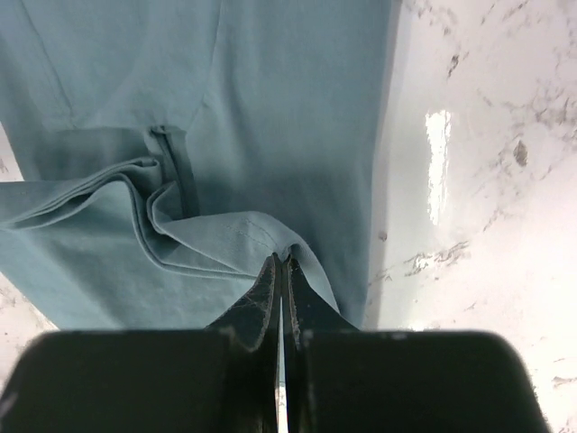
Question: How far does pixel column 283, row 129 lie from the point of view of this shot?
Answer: I'd estimate 18.3 centimeters.

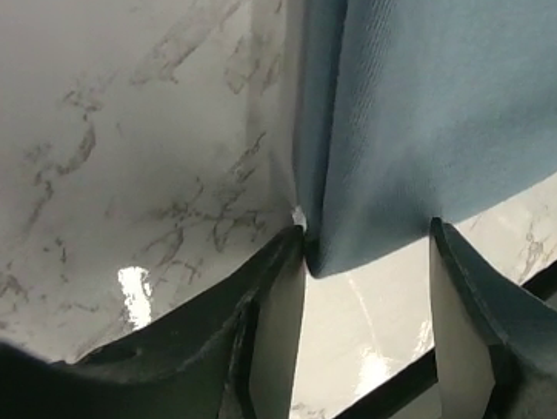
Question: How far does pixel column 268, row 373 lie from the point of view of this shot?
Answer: I'd estimate 10.2 centimeters.

